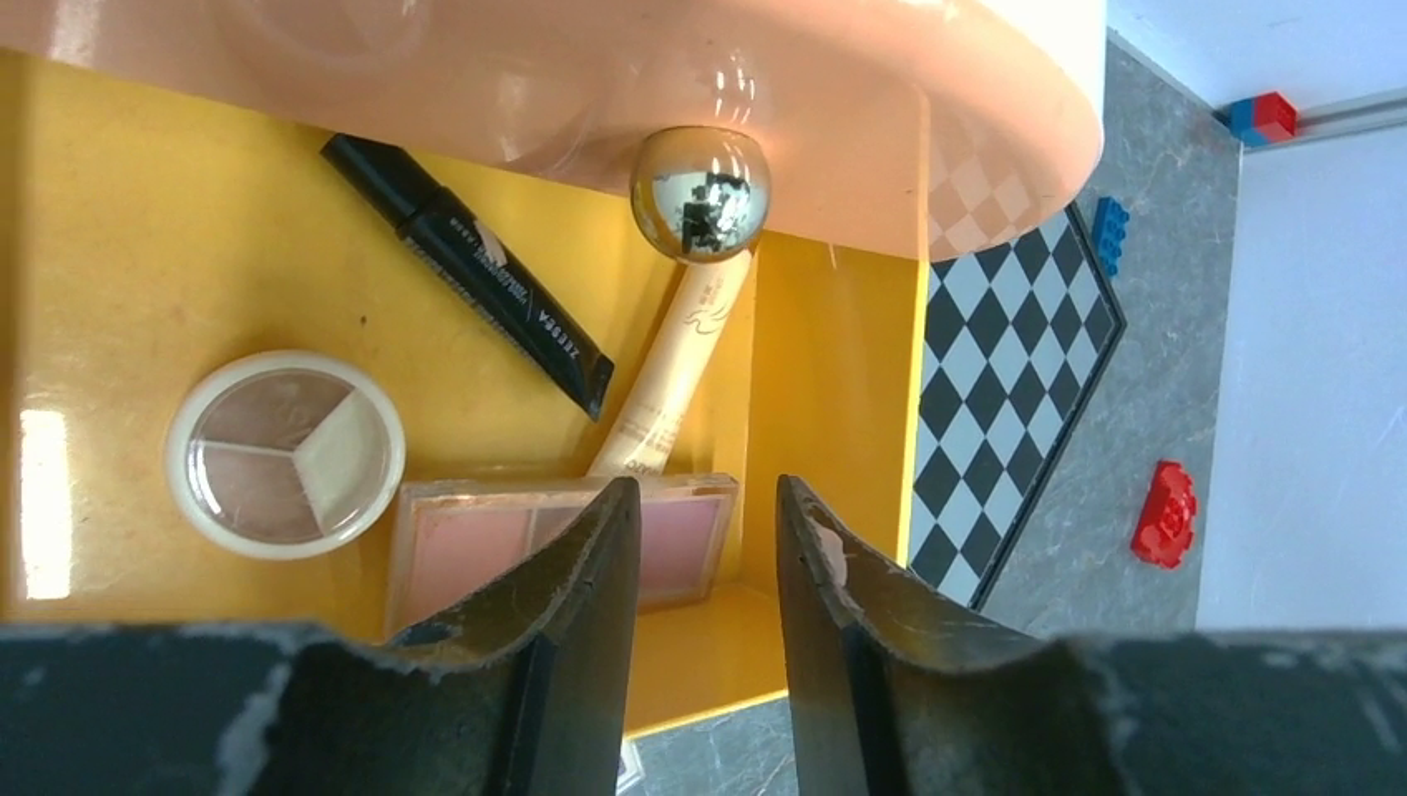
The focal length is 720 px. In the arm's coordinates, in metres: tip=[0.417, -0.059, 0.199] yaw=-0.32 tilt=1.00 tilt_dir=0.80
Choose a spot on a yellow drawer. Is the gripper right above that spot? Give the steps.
Yellow drawer: pixel (198, 252)
Going straight down, the gripper lands at: (549, 456)
Gap right in the picture ≈ -0.088 m
Gap up in the picture ≈ 0.053 m
Picture right, in the arm's axes = (cos(yaw), sin(yaw)) = (cos(-0.32), sin(-0.32)) = (0.949, -0.315)
Picture up, in the arm's axes = (-sin(yaw), cos(yaw)) = (0.315, 0.949)
Move = gap right × picture right + gap up × picture up = -0.088 × (0.949, -0.315) + 0.053 × (0.315, 0.949) = (-0.067, 0.078) m
New position = tip + move = (0.417, -0.059) + (-0.067, 0.078) = (0.350, 0.019) m
Length of the move = √((-0.067)² + 0.078²) = 0.103 m
Lined up (within 0.02 m)? 0.103 ≥ 0.02, so no
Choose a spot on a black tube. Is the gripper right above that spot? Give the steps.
Black tube: pixel (447, 236)
Going straight down, the gripper lands at: (549, 456)
Gap right in the picture ≈ -0.036 m
Gap up in the picture ≈ 0.060 m
Picture right, in the arm's axes = (cos(yaw), sin(yaw)) = (cos(-0.32), sin(-0.32)) = (0.949, -0.315)
Picture up, in the arm's axes = (-sin(yaw), cos(yaw)) = (0.315, 0.949)
Move = gap right × picture right + gap up × picture up = -0.036 × (0.949, -0.315) + 0.060 × (0.315, 0.949) = (-0.015, 0.068) m
New position = tip + move = (0.417, -0.059) + (-0.015, 0.068) = (0.402, 0.009) m
Length of the move = √((-0.015)² + 0.068²) = 0.070 m
Lined up (within 0.02 m)? 0.070 ≥ 0.02, so no
